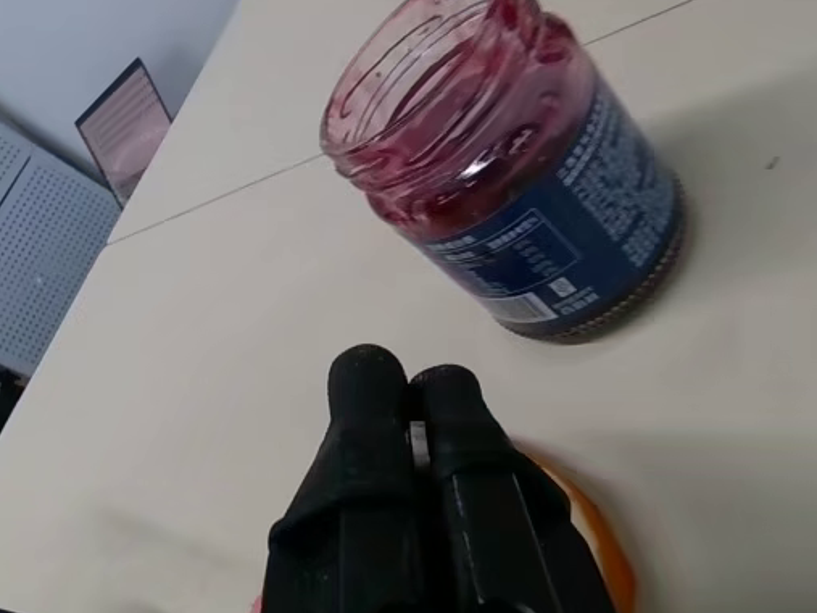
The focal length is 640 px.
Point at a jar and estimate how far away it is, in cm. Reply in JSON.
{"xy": [482, 133], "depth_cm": 12.1}
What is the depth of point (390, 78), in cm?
14.3
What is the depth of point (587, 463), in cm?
14.9
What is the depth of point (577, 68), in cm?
12.4
